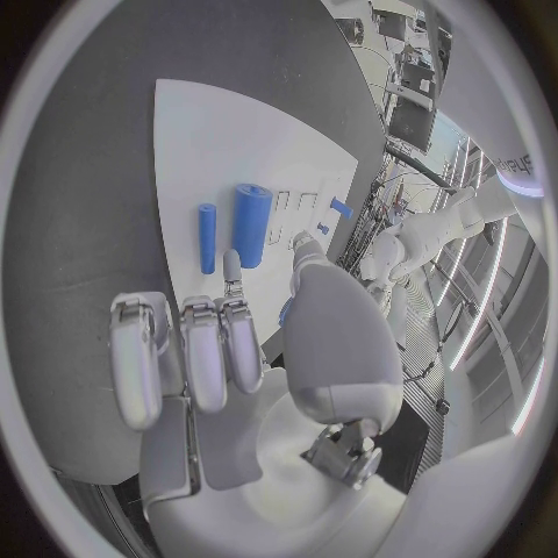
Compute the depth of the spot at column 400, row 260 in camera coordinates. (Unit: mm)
321 millimetres.

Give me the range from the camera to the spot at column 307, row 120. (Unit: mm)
150 millimetres.

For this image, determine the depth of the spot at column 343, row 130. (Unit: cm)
21.1 centimetres.

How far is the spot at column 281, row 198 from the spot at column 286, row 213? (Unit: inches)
0.9 inches.

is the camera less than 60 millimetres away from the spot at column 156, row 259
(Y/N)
N.

